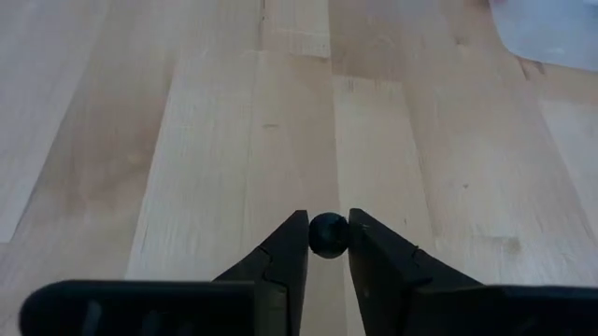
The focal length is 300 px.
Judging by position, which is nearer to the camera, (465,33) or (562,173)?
(562,173)

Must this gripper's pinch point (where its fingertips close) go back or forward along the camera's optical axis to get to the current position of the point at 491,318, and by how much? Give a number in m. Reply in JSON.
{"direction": "back", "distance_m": 0.074}

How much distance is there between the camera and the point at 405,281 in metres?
0.059

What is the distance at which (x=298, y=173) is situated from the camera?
156 mm

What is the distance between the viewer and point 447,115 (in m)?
0.186

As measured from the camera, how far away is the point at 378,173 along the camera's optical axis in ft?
0.530

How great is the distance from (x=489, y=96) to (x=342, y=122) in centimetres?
10.6

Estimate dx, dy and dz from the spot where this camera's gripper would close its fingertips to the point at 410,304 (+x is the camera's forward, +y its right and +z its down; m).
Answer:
(-0.054, 0.010, 0.006)

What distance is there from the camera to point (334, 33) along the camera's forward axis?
0.678 ft

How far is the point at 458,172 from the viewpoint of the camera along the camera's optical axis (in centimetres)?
16.8

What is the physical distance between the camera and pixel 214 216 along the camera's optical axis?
5.52 inches

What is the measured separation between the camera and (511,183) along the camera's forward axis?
16.9 cm

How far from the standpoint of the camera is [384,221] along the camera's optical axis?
150mm

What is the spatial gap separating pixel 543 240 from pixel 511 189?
29 mm

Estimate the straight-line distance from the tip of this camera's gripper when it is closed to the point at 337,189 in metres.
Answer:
0.047

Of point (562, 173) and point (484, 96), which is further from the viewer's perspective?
point (484, 96)

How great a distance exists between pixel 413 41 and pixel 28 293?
0.826 ft

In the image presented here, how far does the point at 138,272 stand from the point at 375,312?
0.329 ft

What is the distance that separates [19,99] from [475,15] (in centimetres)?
30.7

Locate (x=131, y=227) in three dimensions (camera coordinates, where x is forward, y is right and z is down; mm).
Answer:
(133, -75, 25)

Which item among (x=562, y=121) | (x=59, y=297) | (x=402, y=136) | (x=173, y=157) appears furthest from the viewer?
(x=562, y=121)

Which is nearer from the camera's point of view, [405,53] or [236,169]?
[236,169]

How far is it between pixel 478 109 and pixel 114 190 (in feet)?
0.696

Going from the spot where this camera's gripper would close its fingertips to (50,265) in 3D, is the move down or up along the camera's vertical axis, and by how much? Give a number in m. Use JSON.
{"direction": "down", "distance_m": 0.020}

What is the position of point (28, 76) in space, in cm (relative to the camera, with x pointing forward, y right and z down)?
(16.1, -14.6, -5.1)

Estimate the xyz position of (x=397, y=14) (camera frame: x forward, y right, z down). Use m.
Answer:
(0.224, 0.072, -0.117)

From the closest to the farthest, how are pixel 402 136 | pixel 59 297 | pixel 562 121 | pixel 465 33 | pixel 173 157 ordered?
1. pixel 59 297
2. pixel 173 157
3. pixel 402 136
4. pixel 562 121
5. pixel 465 33
